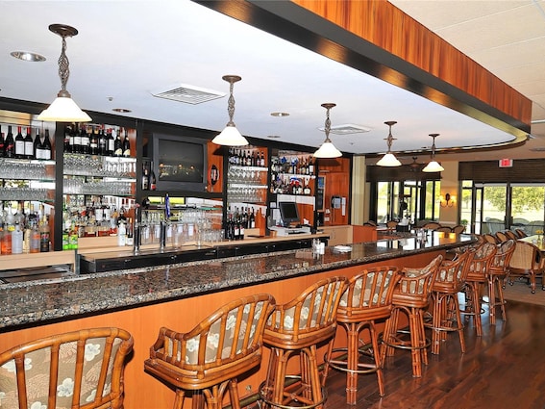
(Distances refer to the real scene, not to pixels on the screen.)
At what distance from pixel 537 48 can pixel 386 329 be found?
2.60 metres

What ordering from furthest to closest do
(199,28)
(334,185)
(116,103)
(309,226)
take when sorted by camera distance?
(334,185)
(309,226)
(116,103)
(199,28)

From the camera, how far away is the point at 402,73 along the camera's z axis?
3.04 meters

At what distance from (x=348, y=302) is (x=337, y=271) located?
0.76 metres

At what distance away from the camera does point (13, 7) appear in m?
2.09

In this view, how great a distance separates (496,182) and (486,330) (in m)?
8.92

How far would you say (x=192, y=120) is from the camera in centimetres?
525

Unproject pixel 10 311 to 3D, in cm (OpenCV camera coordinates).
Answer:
(-110, 45, 178)

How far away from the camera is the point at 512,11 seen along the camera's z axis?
2.81 metres

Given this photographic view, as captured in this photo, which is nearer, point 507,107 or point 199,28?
point 199,28

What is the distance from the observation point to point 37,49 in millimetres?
2702

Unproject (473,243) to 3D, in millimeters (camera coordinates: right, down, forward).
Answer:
(2882, 566, 6294)

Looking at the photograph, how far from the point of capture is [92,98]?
4.10 metres

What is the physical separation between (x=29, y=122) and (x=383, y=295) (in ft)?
13.2

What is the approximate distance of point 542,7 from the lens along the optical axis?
277 centimetres

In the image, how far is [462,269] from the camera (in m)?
4.46

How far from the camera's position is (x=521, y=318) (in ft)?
19.4

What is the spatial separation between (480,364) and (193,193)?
3865 millimetres

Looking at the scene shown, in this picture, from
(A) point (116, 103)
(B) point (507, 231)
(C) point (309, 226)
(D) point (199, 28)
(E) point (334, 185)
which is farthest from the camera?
(B) point (507, 231)

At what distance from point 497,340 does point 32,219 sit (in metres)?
5.28

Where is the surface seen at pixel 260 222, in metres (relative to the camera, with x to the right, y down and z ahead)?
(-0.21, 0.30, 7.12)

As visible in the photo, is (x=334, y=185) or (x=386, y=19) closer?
(x=386, y=19)

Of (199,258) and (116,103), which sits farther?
(199,258)
